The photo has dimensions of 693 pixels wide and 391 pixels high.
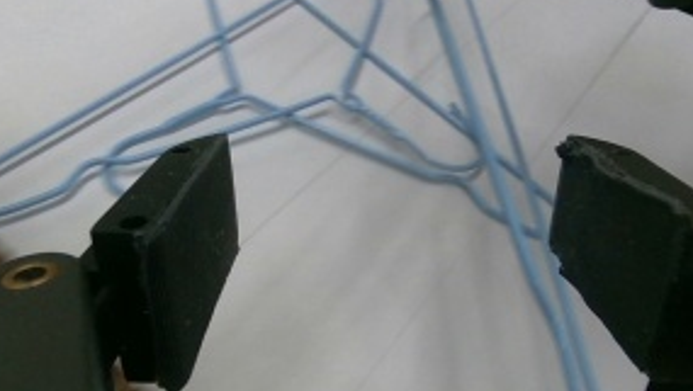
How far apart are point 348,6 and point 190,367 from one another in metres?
0.379

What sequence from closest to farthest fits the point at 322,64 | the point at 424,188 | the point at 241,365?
the point at 241,365, the point at 424,188, the point at 322,64

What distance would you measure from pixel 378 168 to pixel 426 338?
4.30 inches

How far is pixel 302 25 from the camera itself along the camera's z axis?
39.7cm

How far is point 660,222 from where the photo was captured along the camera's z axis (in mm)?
80

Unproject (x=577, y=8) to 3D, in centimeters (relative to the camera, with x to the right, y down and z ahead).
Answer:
(20.0, -16.2, 45.6)

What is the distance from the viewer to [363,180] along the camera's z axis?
309 mm

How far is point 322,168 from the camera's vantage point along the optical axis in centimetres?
31.2

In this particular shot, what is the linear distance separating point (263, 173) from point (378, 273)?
89 millimetres

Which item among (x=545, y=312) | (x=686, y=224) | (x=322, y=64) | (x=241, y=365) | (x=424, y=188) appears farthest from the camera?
(x=322, y=64)

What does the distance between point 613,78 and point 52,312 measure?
1.391 ft

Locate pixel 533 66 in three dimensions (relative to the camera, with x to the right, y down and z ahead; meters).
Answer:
(0.141, -0.097, 0.398)

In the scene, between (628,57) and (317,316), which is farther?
(628,57)

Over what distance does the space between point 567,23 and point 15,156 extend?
0.412m

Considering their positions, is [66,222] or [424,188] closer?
[66,222]

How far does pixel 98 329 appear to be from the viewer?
7.1cm

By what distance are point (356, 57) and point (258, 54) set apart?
0.222ft

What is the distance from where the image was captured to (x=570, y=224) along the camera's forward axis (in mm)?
106

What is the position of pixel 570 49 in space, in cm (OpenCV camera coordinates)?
(17.7, -11.5, 41.8)

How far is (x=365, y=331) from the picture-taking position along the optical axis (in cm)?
25.0

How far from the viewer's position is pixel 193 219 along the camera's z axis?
3.54 inches

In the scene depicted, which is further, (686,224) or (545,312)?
(545,312)

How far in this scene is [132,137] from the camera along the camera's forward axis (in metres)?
0.308
